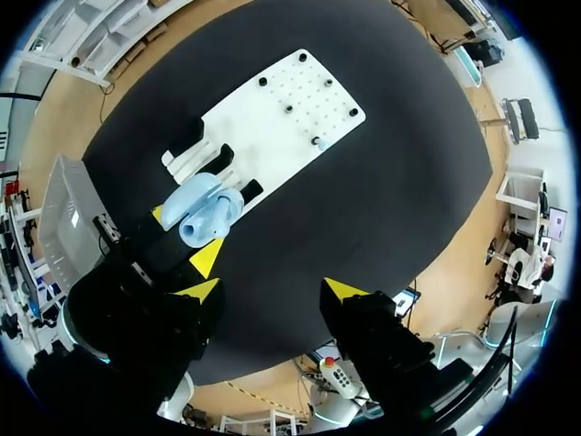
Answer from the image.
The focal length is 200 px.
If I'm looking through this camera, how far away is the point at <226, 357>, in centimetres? around 35.6 centimetres
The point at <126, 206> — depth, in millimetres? around 262 millimetres
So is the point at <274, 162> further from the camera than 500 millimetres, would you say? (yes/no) no
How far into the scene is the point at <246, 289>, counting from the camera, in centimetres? around 31.4 centimetres
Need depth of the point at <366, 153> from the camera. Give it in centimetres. around 28.3 centimetres
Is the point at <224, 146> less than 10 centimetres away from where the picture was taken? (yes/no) no
